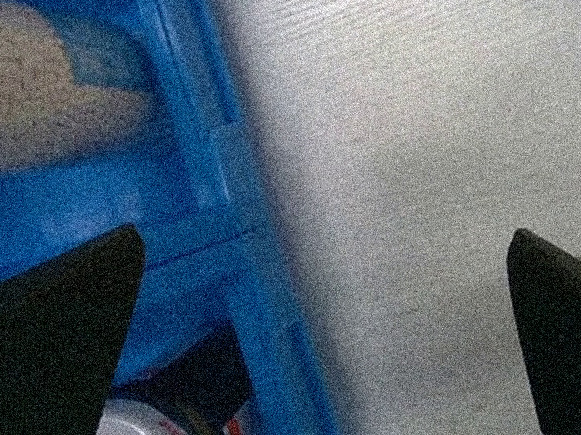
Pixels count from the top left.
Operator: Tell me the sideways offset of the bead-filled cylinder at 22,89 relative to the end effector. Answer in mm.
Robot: left: 88 millimeters
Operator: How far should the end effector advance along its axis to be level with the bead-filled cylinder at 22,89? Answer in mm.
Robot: 47 millimeters
